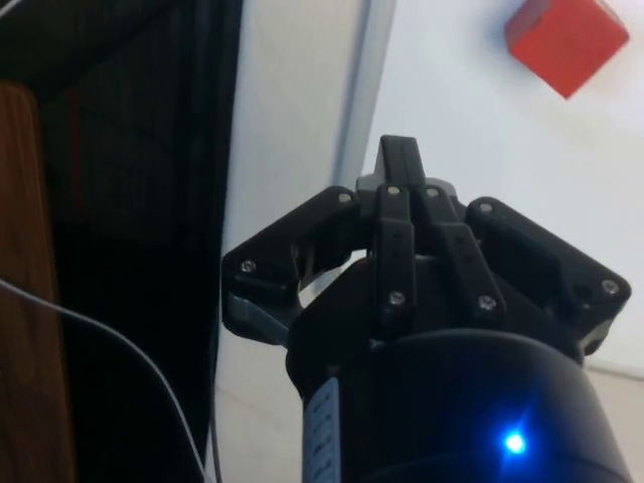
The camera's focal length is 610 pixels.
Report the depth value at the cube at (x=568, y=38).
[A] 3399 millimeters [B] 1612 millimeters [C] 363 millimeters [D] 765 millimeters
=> [C] 363 millimeters
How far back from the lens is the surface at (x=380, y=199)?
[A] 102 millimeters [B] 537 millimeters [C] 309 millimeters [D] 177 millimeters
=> [D] 177 millimeters
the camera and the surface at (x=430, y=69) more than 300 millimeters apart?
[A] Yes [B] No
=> [A] Yes
